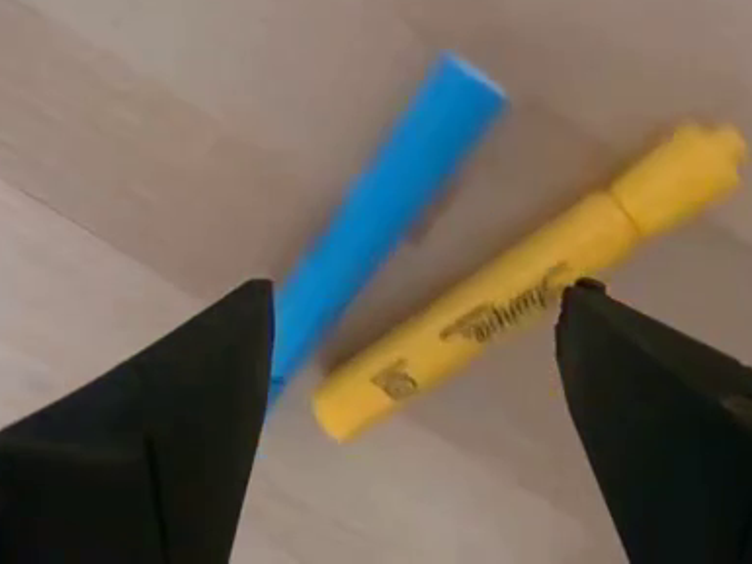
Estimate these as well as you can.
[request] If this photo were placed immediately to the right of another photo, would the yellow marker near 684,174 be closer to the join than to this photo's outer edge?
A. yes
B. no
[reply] B
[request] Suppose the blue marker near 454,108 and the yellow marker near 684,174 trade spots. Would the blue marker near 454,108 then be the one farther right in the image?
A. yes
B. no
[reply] A
